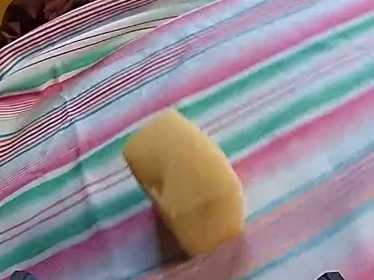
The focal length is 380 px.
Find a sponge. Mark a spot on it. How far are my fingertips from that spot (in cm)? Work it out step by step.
Where the fingertips would meet: pixel (177, 274), depth ≈ 12.9 cm
Sponge: pixel (187, 187), depth ≈ 16.8 cm
Ahead = object depth − fingertip depth = 16.8 − 12.9 = 3.9 cm
Right of the fingertips ≈ 0.5 cm
Down from the fingertips ≈ -2.9 cm
Total distance = √(ahead² + right² + down²) = √(3.9² + 0.5² + (-2.9)²) = 4.9 cm
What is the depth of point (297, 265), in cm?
19.2
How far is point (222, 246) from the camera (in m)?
0.214
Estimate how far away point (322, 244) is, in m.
0.194
